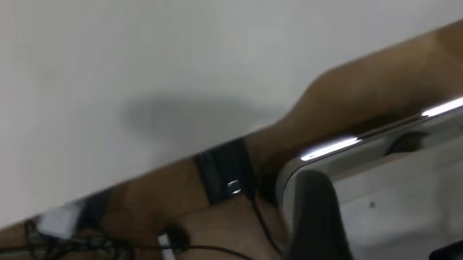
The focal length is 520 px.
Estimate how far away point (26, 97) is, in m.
0.401
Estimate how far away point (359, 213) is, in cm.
80.5
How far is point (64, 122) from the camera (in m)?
0.403
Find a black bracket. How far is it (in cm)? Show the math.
Position in the image: (225, 173)
Edge pixels: (203, 182), (251, 167)
Span in the image = √((251 - 203)² + (182 - 167)²) = 50 px
True span ≈ 13.8 cm
Depth = focal length × true span / span in the image = 520 × 13.8 / 50 = 143.5 cm
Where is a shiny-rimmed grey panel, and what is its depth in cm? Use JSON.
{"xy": [379, 135], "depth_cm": 104.4}
